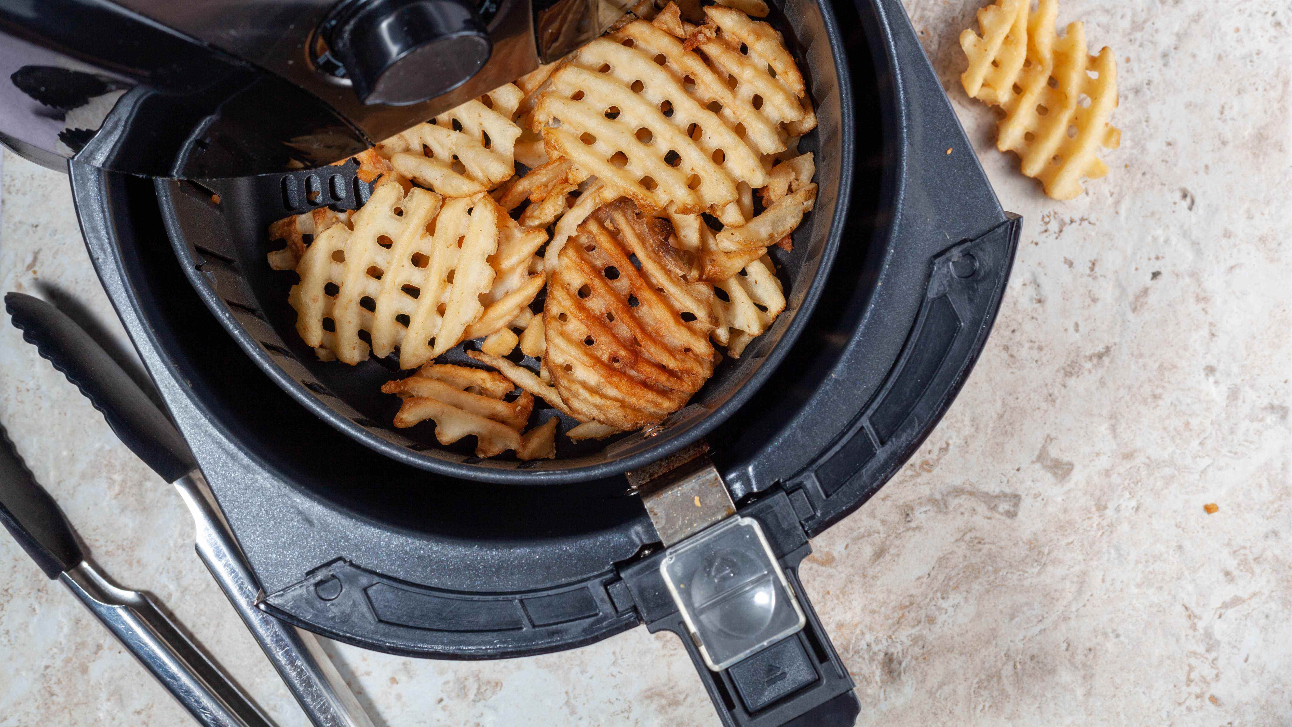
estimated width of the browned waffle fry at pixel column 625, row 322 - 46 mm
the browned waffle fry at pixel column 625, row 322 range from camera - 274 mm
